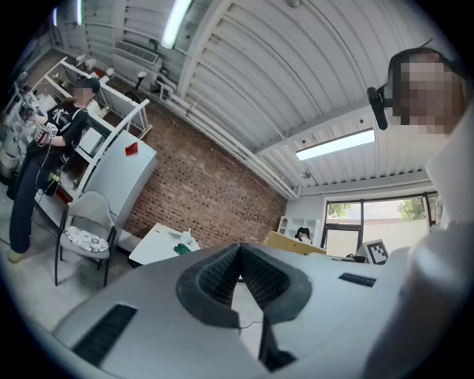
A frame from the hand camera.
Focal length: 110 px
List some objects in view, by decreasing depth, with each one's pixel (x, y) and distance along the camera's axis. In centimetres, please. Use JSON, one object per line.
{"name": "white cabinet", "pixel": [288, 226], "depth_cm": 277.2}
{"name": "white shelf", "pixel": [295, 221], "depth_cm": 276.2}
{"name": "dark green cloth", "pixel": [181, 249], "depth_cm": 82.6}
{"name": "white table", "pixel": [158, 244], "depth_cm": 76.2}
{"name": "yellow wooden board", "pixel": [273, 239], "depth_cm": 25.8}

